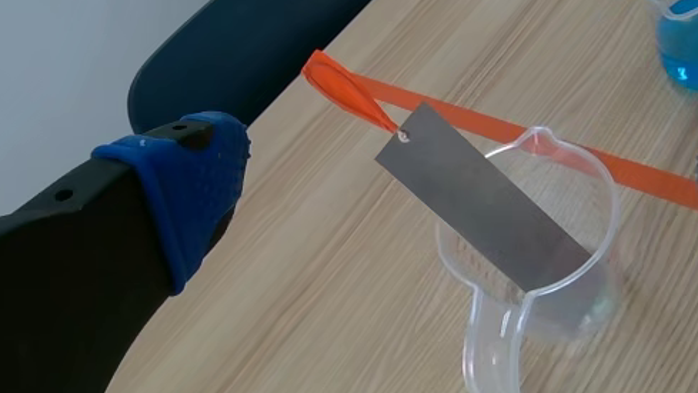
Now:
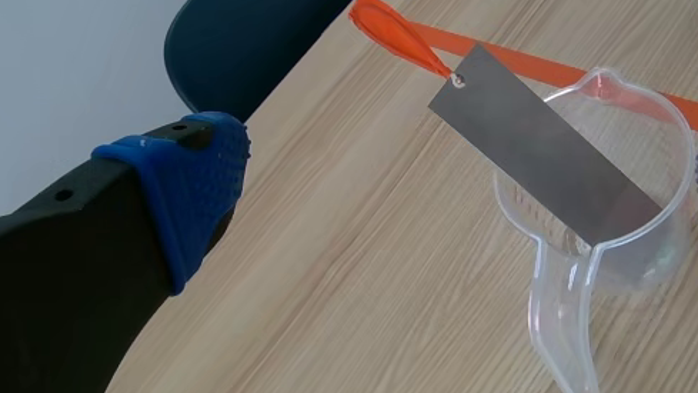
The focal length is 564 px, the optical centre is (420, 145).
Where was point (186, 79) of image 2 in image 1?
[148, 128]
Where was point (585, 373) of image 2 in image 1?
out of view
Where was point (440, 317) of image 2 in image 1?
[386, 368]
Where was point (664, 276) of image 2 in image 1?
[599, 326]
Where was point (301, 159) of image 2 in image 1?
[258, 209]
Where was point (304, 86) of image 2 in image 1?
[265, 138]
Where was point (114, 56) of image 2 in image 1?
[78, 103]
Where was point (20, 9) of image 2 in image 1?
out of view
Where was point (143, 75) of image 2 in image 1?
[106, 122]
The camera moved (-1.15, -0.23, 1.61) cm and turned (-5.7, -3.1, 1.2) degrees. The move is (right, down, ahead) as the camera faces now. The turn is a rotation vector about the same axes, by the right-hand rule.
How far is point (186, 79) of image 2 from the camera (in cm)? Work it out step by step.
Match in image 1: (148, 128)
Lens distortion: small
With the camera's turn undone = (148, 128) rotated by (5.7, 3.1, -1.2) degrees = (182, 78)
Shift in x = 182 - 186 = -4 px, too small to triangulate
Depth ≈ 60.1 cm
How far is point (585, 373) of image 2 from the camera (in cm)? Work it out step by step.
Match in image 1: out of view, so can't triangulate
Depth ≈ 24.5 cm
